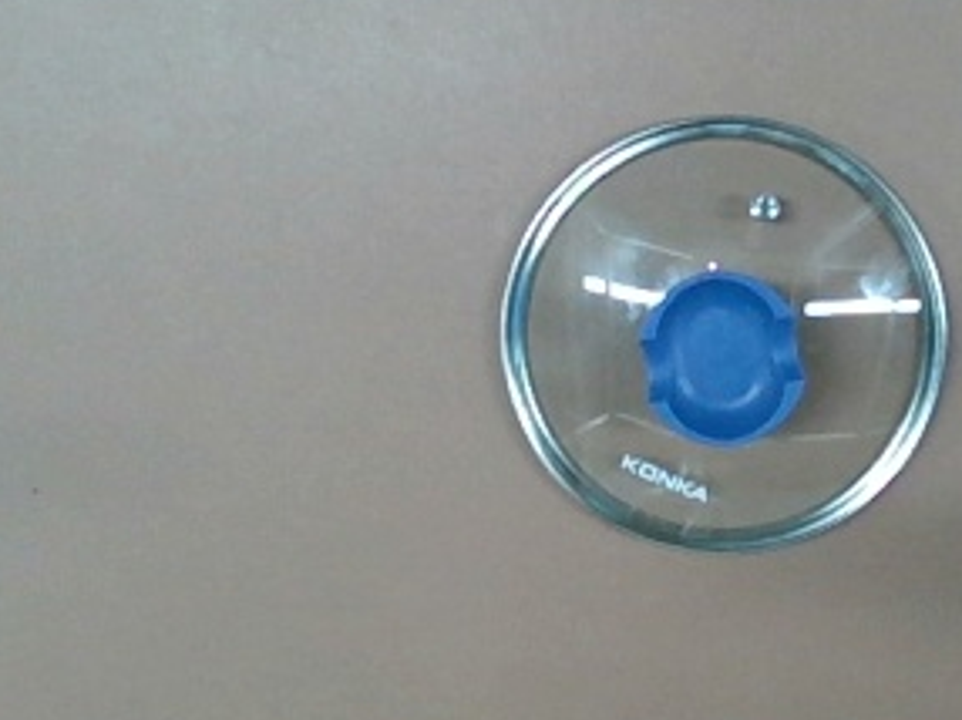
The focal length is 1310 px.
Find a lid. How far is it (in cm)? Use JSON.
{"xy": [721, 334], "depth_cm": 45.5}
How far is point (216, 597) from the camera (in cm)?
54.5
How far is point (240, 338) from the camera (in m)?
0.53
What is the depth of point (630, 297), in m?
0.52
